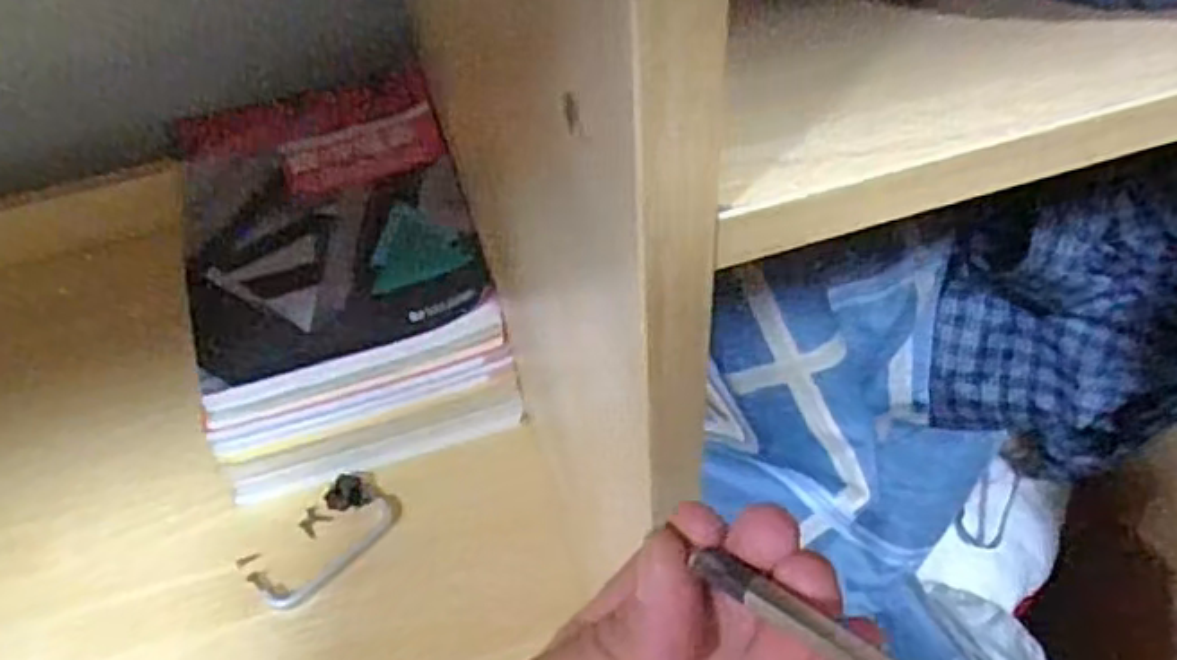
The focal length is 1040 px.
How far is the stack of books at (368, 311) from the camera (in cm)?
79.5
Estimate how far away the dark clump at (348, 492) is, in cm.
74.8
